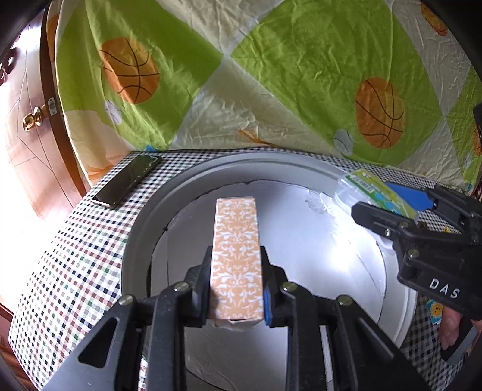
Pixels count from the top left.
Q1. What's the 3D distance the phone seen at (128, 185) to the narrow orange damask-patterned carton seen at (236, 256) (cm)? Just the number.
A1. 28

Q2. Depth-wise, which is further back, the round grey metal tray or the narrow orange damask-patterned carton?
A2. round grey metal tray

